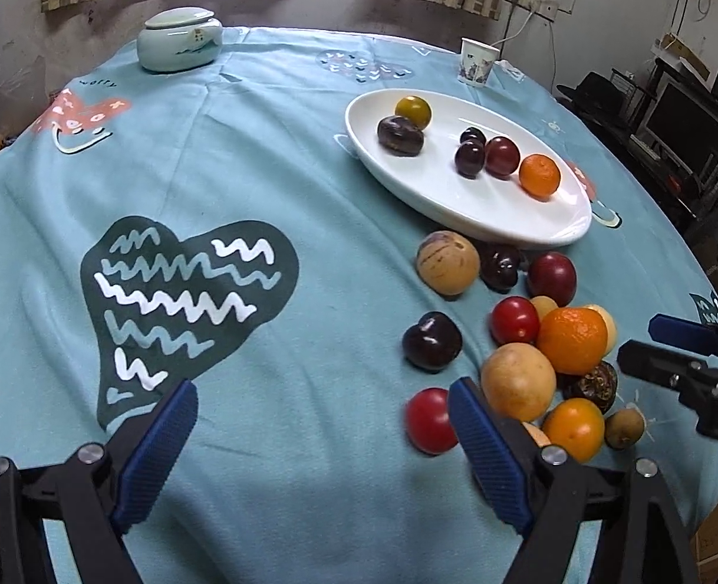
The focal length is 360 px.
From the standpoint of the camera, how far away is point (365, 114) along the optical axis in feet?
1.084

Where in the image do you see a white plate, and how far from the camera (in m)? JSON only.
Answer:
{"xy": [510, 215], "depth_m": 0.303}

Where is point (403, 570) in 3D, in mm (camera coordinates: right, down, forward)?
(23, 123, 125)

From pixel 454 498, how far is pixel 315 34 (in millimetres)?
768

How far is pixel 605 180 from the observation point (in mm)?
423

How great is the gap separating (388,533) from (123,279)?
0.671 ft

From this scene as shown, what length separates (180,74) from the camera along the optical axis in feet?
1.315

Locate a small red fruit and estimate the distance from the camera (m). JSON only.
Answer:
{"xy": [431, 419], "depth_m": 0.158}

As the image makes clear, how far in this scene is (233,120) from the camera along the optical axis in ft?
1.063

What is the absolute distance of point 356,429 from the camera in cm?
16.8

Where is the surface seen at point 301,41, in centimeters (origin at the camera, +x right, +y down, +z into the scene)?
(-9.5, -46.2, 54.8)

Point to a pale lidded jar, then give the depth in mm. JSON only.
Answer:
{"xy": [178, 45], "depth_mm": 373}

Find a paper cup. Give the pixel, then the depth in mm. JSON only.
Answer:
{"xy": [475, 61], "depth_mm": 526}

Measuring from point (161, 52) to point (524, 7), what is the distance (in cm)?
128.8

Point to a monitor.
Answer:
(693, 123)

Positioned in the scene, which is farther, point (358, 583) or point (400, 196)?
point (400, 196)

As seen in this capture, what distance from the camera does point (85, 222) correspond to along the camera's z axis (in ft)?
0.681

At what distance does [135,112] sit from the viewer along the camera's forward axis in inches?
12.33

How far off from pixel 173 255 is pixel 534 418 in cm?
23.3

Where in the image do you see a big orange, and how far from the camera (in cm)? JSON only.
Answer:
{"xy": [572, 340], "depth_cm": 17.9}

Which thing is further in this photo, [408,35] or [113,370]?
[408,35]

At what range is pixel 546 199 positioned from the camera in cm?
33.6

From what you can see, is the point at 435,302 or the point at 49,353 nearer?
the point at 49,353
